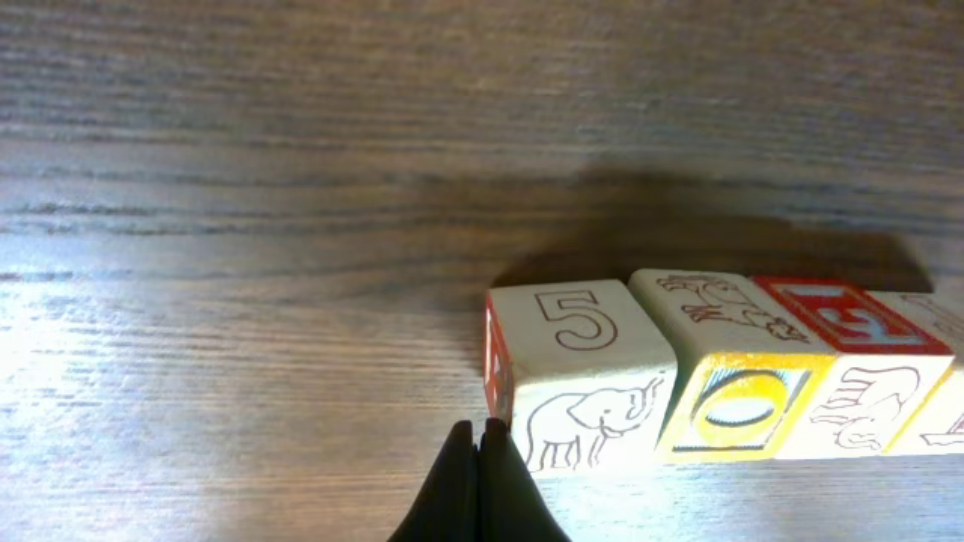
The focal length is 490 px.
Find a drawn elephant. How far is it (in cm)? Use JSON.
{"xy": [577, 420], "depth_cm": 9.0}
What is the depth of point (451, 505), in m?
0.063
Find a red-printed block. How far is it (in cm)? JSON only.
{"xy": [865, 330], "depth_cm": 10.2}
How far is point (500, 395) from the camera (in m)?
0.098
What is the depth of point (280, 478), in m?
0.129
